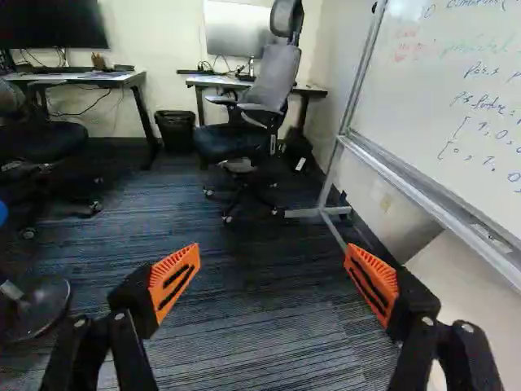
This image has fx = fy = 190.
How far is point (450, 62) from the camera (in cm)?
54.7
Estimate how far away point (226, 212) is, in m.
1.439
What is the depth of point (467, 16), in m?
0.484
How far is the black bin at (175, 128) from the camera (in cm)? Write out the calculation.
True size ≈ 44.8 cm
Opposite edges: (175, 111), (175, 153)
Apparent size = 153 - 111 = 42 px
Distance = focal length * true size / apparent size = 190 * 44.8 / 42 = 202.7 cm
